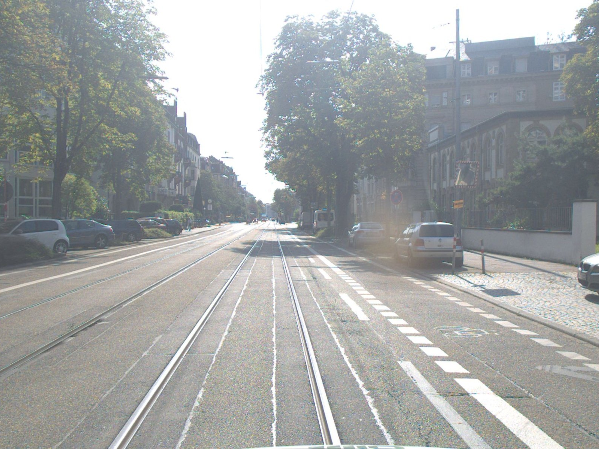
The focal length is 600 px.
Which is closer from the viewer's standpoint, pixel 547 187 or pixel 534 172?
pixel 547 187

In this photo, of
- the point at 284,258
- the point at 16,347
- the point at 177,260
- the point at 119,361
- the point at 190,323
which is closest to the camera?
the point at 119,361

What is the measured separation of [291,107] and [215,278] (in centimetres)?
2624

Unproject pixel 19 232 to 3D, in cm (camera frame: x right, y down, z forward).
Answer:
(-1059, 29, 2333)

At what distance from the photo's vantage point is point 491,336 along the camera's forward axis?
809 centimetres

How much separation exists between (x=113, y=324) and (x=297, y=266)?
33.9ft

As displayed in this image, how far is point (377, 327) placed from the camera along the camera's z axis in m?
8.52

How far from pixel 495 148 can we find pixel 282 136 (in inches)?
708

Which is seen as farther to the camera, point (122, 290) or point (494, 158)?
point (494, 158)

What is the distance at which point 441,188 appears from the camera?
54164 millimetres

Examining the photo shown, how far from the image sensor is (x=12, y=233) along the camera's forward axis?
20.0m

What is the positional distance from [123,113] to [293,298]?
28.6 meters

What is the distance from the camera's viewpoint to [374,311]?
399 inches

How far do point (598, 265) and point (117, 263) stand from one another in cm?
1455

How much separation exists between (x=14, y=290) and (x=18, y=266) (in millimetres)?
7532

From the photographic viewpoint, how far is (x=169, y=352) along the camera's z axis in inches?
270

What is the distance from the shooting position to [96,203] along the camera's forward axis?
2041 inches

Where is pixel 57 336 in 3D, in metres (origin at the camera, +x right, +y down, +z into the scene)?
(-3.07, 1.35, 7.80)

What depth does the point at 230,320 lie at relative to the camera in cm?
883

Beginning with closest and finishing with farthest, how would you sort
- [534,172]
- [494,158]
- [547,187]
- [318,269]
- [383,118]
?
[318,269], [383,118], [547,187], [534,172], [494,158]

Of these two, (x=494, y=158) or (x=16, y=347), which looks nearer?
(x=16, y=347)

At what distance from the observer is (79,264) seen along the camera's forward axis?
2016 cm

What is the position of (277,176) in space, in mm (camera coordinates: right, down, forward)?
(-2822, -5907, 78746)
